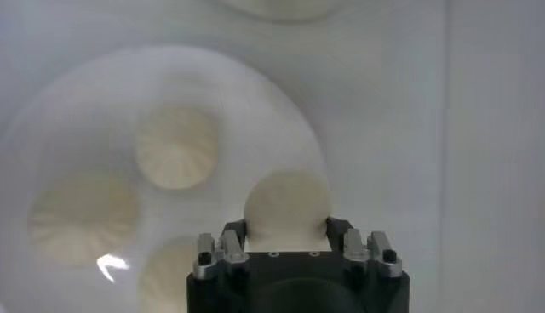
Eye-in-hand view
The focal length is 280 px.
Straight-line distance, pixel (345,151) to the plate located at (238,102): 14.9 cm.
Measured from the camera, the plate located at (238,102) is 29.7 cm away.
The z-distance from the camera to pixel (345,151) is 35.5 cm.
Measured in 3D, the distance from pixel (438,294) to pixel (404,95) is 28.9 cm.
